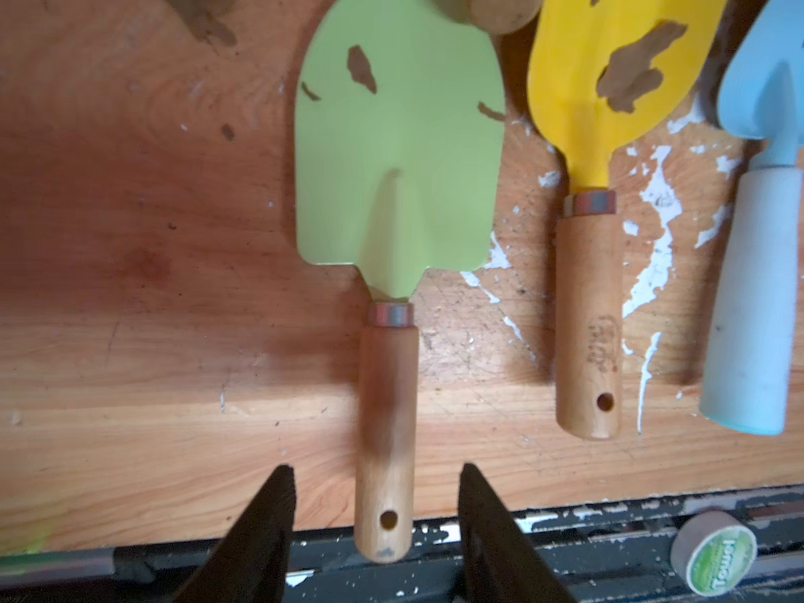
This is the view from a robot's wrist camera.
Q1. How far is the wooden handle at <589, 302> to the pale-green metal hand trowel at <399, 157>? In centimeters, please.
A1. 9 centimeters

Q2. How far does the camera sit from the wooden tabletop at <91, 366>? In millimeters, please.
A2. 128 millimeters

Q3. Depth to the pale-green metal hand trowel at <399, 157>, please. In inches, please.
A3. 5 inches

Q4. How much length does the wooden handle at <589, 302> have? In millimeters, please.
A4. 79 millimeters

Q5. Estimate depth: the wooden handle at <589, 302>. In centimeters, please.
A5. 13 centimeters

